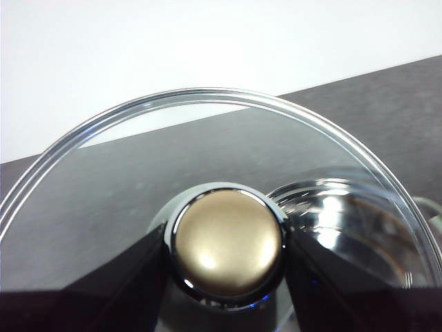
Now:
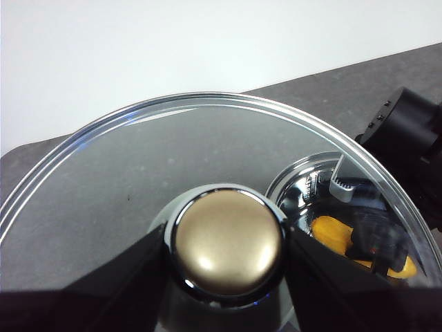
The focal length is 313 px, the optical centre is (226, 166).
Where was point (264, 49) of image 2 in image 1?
[236, 69]
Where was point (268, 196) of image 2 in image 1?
hidden
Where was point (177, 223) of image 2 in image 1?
moved
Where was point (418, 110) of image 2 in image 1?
moved
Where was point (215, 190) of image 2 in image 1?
moved
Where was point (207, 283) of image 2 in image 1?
moved
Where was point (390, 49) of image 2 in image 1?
[361, 69]
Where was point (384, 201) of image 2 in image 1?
hidden
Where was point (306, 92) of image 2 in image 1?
hidden
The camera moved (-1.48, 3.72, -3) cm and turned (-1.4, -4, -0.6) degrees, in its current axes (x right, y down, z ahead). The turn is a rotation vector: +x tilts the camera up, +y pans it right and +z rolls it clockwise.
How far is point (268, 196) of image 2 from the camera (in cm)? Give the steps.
In image 1: hidden, so can't triangulate
Depth by eye ≈ 29.7 cm
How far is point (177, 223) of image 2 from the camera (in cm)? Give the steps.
In image 1: it moved, so can't triangulate
Depth by eye ≈ 11.0 cm
